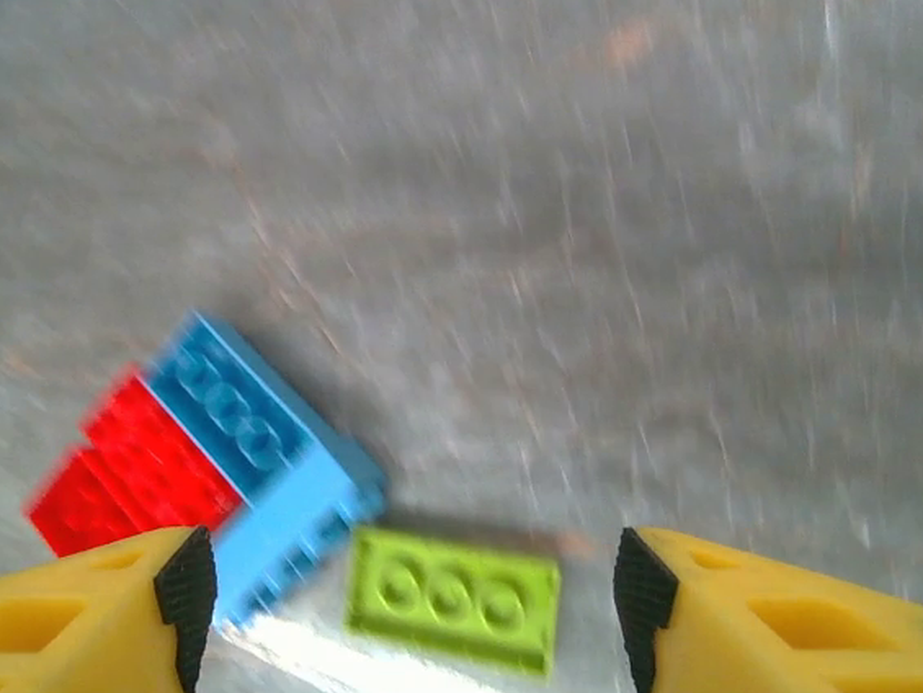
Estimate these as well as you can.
1. When listing objects in order starting from the image's right edge, does the blue brick located at x=258, y=437 come before or after the gripper?
After
2. Suppose the frame were flipped horizontally; would the blue brick located at x=258, y=437 then be rightward of the green brick located at x=453, y=599?
Yes
3. If a gradient fades the image to black at its bottom edge, which of the blue brick located at x=258, y=437 or the green brick located at x=453, y=599 would be dimmed more?
The green brick
